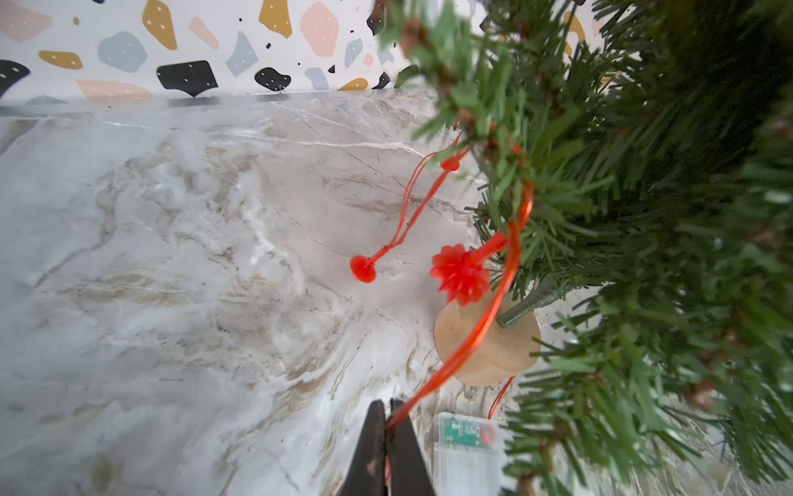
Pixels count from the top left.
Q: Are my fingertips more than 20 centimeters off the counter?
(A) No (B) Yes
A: A
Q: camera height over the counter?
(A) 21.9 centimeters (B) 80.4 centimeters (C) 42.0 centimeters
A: A
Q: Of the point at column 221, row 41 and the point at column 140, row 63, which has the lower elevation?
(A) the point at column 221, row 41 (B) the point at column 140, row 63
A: B
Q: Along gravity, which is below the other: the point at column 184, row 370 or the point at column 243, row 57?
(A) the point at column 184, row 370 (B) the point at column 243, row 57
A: A
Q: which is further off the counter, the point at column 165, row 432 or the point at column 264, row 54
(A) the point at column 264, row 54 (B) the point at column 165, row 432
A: A
